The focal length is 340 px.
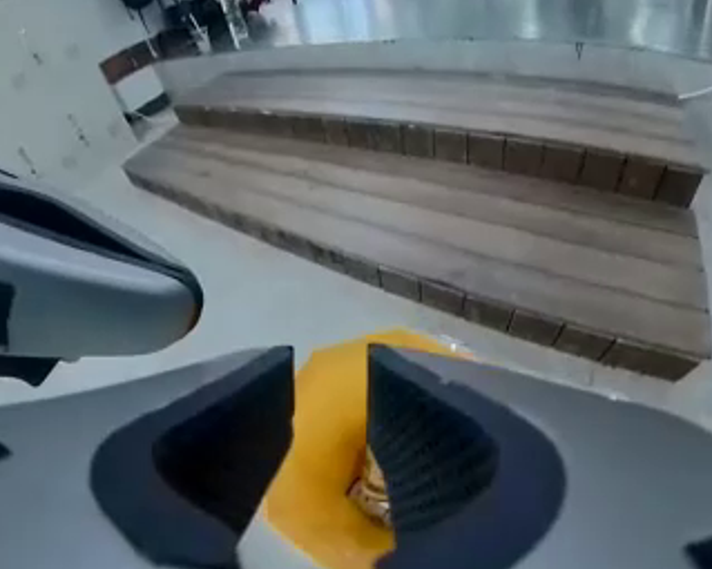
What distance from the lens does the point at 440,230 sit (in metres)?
0.665

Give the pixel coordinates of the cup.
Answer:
[376,489]

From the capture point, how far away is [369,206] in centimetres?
74.6

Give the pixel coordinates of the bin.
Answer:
(313, 480)

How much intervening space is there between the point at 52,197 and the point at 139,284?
0.205ft

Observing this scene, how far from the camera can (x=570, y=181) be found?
0.656 metres

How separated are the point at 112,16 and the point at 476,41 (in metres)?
2.065

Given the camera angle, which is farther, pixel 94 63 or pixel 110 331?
pixel 94 63

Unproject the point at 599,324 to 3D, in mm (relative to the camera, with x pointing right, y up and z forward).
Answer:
(384, -83, 494)

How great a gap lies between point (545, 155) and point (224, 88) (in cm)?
124.7

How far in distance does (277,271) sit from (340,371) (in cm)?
52.0

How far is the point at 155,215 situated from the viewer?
3.448 feet

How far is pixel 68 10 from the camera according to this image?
0.858 meters

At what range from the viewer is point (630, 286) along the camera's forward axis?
0.509m

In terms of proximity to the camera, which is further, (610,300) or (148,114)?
(148,114)

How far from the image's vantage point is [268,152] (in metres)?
0.966

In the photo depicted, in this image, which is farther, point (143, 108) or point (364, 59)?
point (143, 108)

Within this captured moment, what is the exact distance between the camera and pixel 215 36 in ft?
5.081

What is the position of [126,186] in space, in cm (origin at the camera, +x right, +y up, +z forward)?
(-100.1, 37.4, 122.1)
